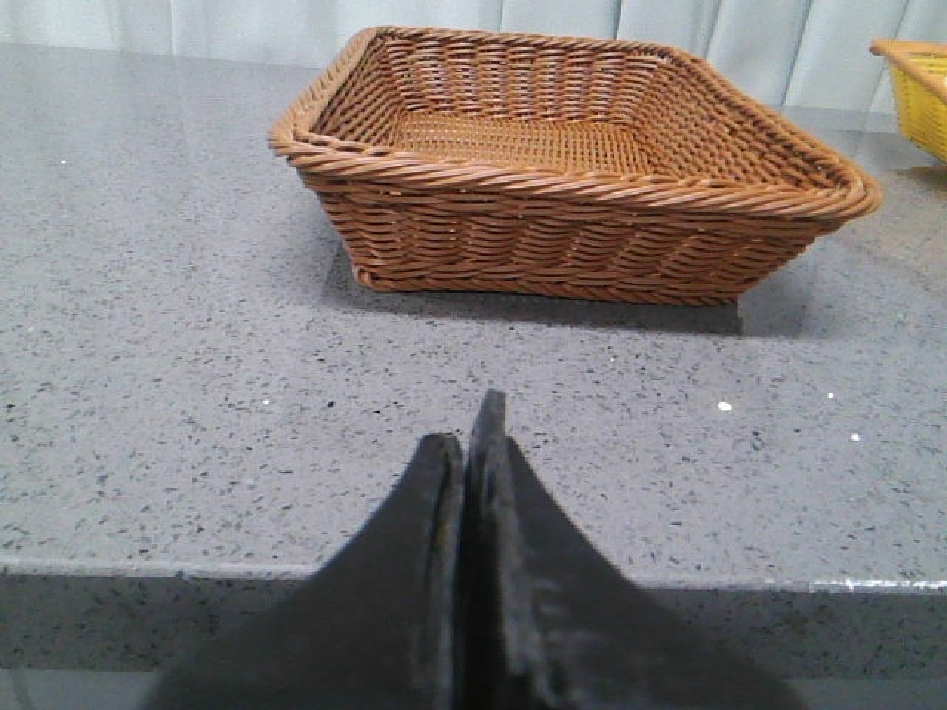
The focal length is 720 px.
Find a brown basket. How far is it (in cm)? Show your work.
Location: (570, 222)
Opposite edges: (276, 153), (875, 181)
Apparent span = sqrt((875 - 276)^2 + (181 - 153)^2) = 600 px
True span: about 23.1 cm
Distance = focal length * true span / apparent span = 720 * 23.1 / 600 = 27.7 cm
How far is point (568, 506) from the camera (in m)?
0.208
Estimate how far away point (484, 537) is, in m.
0.093
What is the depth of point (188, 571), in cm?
17.9
